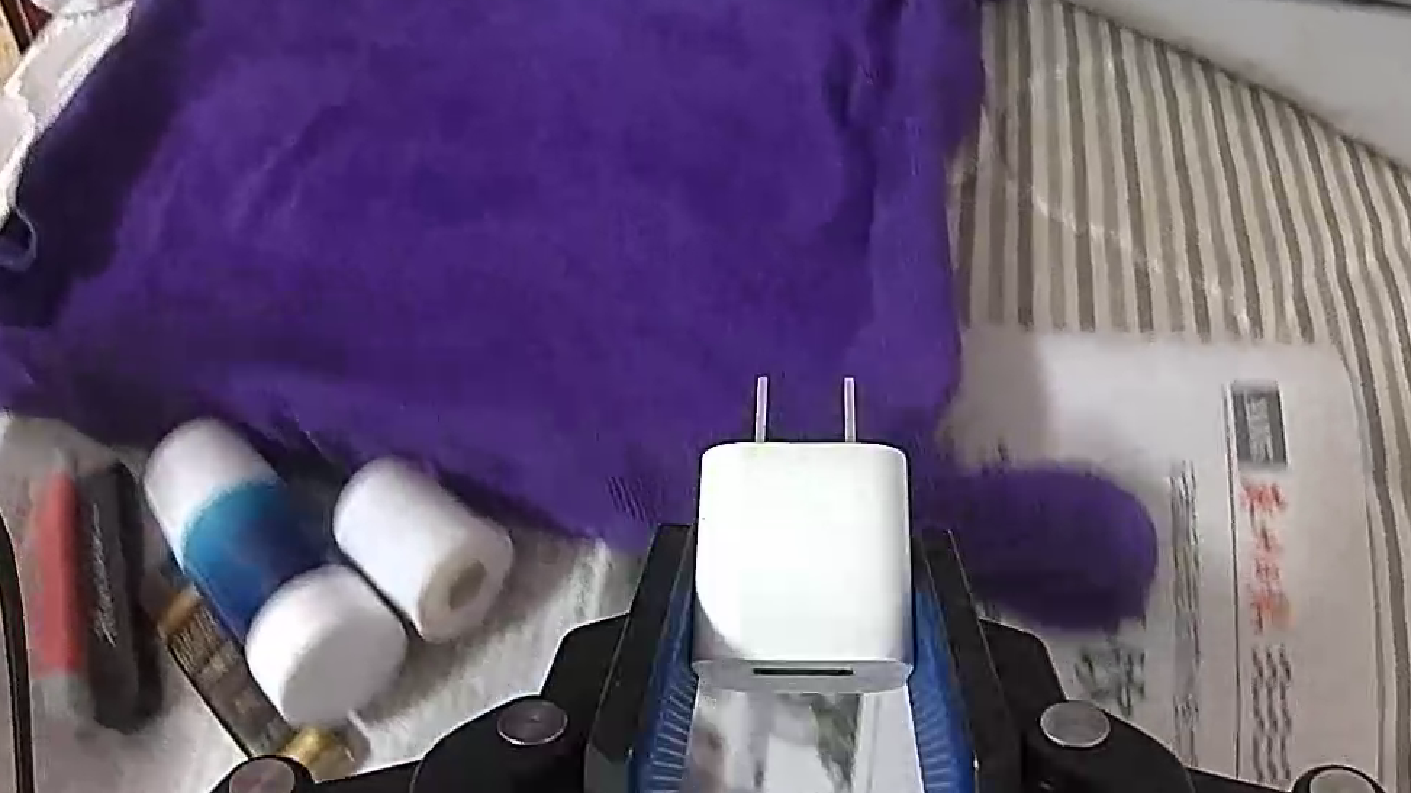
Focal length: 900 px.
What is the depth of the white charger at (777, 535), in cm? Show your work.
Real size ~ 2.5 cm
Edge pixels: (695, 535), (909, 535)
Size in pixels = 909 - 695 = 214 px
Distance from the camera = focal length * real size / size in pixels = 900 * 2.5 / 214 = 10.5 cm
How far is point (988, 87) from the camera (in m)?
0.270
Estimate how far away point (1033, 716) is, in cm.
7.7
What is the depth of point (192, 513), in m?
0.172
